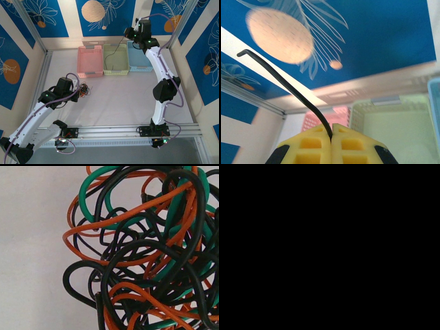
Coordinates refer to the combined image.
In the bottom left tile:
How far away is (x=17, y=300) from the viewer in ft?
0.83

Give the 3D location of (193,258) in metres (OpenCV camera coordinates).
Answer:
(0.035, 0.004, 0.100)

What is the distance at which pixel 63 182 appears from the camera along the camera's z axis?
0.28 m

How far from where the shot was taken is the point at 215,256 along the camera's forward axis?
0.314ft

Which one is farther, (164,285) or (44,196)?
(44,196)

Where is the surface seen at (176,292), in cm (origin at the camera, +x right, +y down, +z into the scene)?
(2.7, 1.8, 9.8)

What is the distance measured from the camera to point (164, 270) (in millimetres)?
100

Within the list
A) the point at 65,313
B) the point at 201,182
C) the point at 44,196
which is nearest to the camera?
the point at 201,182

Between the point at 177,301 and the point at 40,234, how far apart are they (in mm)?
201

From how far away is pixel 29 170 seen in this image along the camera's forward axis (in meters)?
0.28

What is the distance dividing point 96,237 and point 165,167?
0.573ft

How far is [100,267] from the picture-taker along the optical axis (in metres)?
0.11

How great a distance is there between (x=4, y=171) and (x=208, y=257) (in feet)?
0.83

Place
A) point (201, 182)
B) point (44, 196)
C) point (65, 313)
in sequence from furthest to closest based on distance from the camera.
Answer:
1. point (44, 196)
2. point (65, 313)
3. point (201, 182)

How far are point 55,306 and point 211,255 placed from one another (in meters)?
0.20

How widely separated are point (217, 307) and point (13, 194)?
244 mm

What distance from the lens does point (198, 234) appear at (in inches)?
3.52

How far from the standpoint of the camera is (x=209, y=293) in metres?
0.10

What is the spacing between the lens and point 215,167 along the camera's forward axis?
301 millimetres

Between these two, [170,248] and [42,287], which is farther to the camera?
[42,287]

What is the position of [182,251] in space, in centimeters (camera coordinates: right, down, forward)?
(2.9, 0.1, 9.6)

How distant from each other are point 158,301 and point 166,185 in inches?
1.90

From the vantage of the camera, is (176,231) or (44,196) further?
(44,196)
